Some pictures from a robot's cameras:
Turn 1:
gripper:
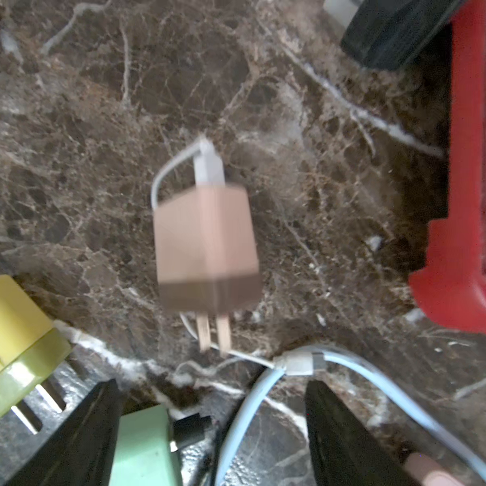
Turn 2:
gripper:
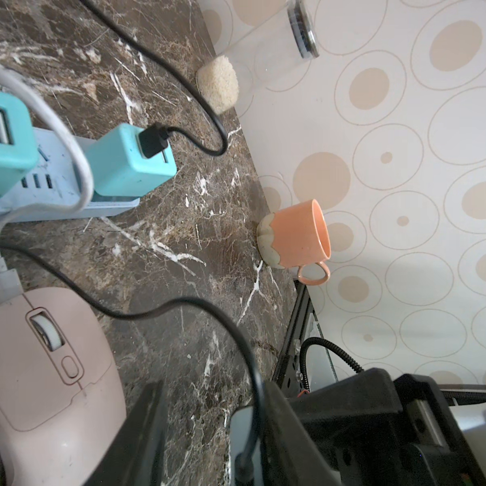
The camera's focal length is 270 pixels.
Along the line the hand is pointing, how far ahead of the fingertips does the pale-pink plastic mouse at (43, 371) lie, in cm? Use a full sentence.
Ignoring sideways offset, the pale-pink plastic mouse at (43, 371) is ahead of the fingertips along the gripper's pointing direction by 2.3 cm.
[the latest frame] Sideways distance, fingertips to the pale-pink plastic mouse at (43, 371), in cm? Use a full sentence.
To line the gripper up with the pale-pink plastic mouse at (43, 371), it needs to move 7.5 cm left.
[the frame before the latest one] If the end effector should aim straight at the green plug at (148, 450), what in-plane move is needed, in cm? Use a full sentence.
The planar move that aligns the end effector with the green plug at (148, 450) is 2.5 cm left and 3.4 cm down.
